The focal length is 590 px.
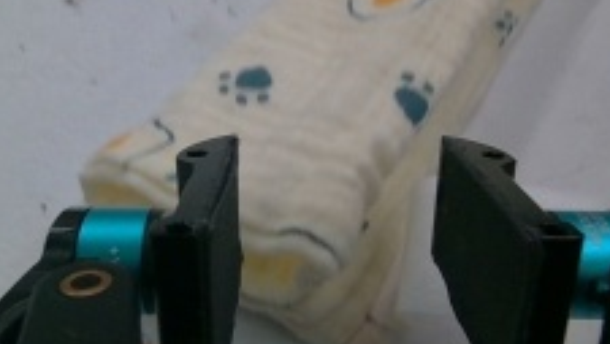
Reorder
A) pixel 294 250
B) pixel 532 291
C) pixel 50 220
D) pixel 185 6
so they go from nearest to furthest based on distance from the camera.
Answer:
pixel 532 291 → pixel 294 250 → pixel 50 220 → pixel 185 6

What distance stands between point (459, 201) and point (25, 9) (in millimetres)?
179

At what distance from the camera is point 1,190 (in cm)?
16.2

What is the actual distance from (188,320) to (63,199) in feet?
0.334

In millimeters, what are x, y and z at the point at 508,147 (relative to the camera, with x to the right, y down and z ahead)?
(61, -7, 179)

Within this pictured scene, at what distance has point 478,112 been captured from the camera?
187 millimetres

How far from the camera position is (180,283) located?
7.4 centimetres

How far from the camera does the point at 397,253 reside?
147 millimetres

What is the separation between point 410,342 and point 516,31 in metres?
0.119

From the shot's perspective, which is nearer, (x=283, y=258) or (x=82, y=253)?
(x=82, y=253)

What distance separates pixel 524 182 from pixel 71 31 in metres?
0.157

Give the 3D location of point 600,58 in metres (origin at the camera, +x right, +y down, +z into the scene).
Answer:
(0.101, -0.039, 0.204)

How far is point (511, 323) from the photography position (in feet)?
0.251

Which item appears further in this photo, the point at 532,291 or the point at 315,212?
the point at 315,212

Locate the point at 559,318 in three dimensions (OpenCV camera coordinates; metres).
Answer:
(0.031, 0.018, 0.074)

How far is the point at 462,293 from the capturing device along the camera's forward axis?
0.094 m

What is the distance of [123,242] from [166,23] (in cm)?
14.4

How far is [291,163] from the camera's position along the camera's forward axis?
12.9cm

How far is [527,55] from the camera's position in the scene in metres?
0.203

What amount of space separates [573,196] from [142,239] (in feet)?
0.439

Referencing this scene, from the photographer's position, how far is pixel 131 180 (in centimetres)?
12.6

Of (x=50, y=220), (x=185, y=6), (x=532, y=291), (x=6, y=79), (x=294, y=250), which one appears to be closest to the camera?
(x=532, y=291)

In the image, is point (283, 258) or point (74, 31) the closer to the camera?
point (283, 258)
